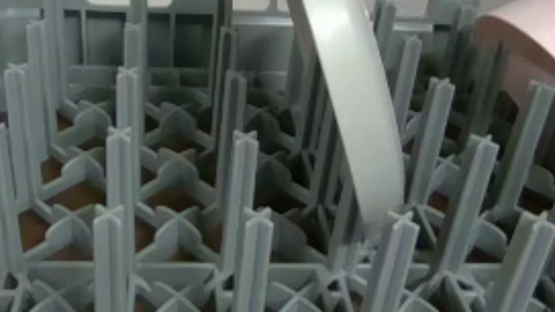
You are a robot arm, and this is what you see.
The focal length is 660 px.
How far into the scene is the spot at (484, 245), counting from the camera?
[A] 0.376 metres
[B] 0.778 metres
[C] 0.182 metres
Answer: A
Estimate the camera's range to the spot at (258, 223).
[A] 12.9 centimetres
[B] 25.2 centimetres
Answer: B
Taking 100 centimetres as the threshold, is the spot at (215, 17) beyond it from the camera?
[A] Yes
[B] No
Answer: B
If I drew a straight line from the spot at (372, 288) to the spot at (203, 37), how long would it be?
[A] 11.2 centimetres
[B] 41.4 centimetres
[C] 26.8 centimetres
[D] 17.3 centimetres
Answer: C
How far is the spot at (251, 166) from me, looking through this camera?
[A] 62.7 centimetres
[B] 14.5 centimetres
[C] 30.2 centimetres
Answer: C
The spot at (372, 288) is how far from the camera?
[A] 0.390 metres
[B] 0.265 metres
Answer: B
